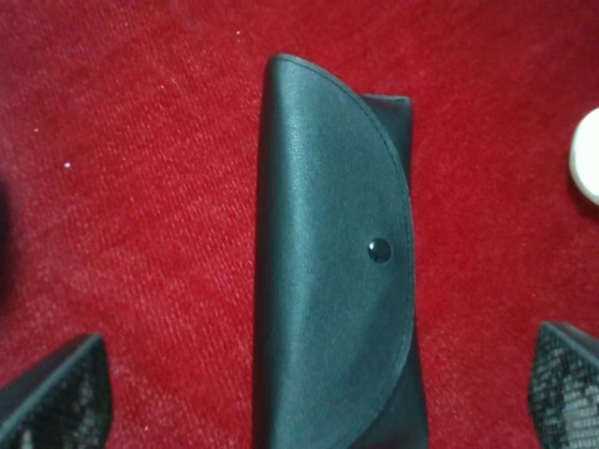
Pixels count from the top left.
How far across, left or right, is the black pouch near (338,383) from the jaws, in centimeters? right 1.1 centimeters
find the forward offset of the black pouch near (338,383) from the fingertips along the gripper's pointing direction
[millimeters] 72 millimeters
